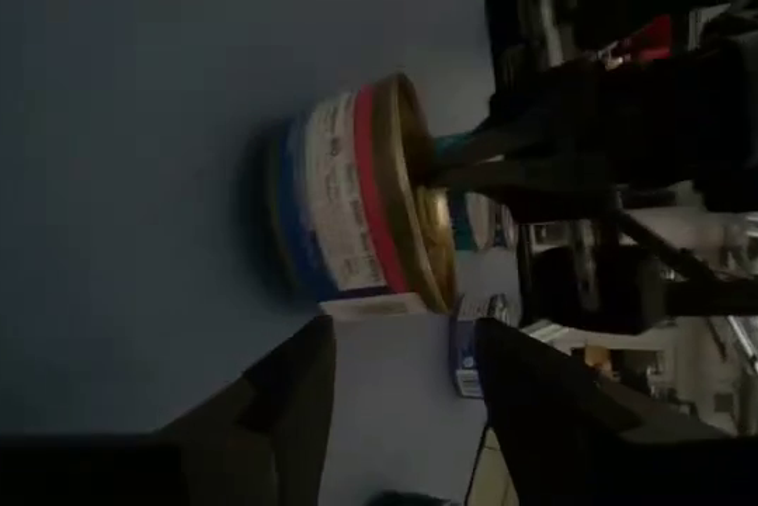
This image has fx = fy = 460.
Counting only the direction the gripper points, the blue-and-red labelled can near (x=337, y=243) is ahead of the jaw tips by two inches.
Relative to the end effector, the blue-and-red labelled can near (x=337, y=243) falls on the left.
